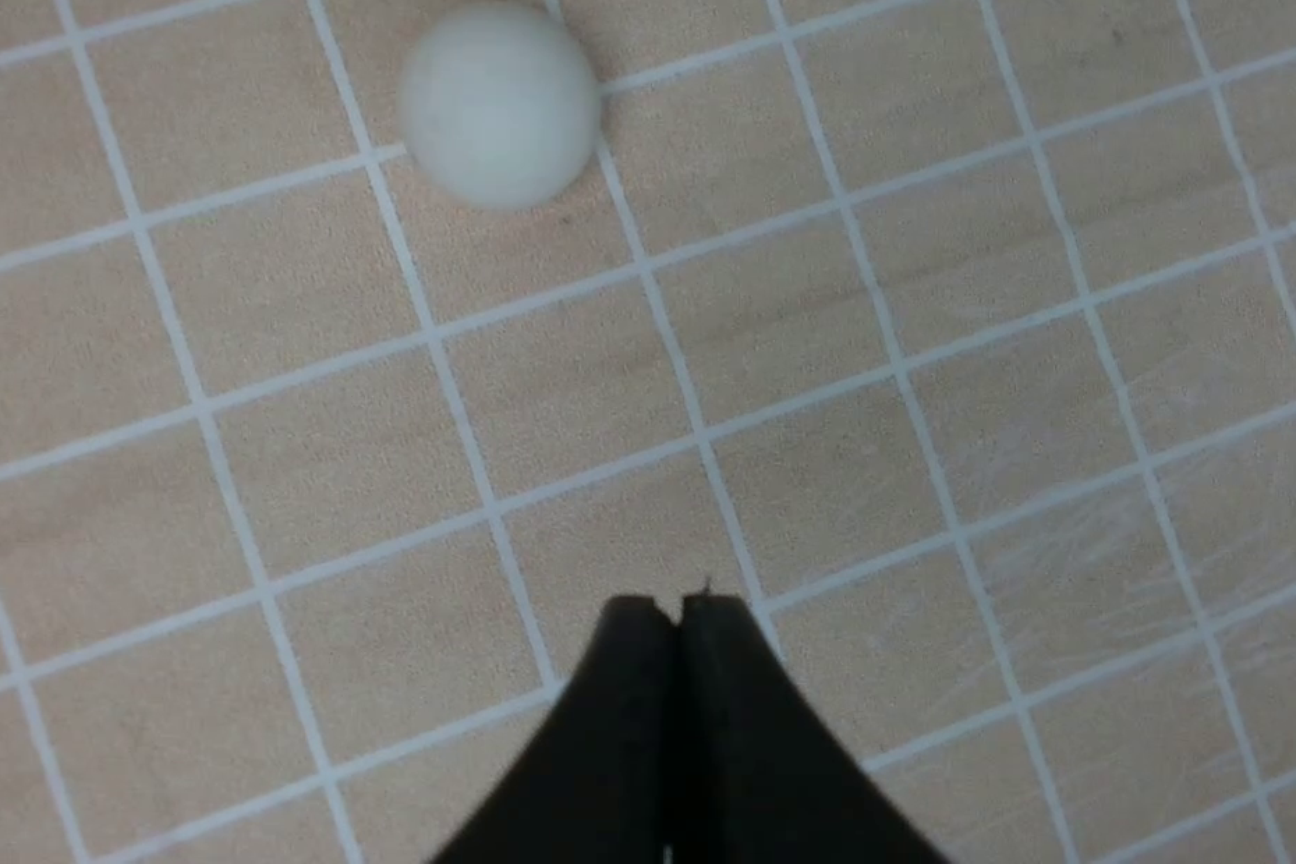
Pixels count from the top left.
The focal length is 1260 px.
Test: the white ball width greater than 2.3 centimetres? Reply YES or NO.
YES

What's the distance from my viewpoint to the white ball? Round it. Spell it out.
twenty-three centimetres

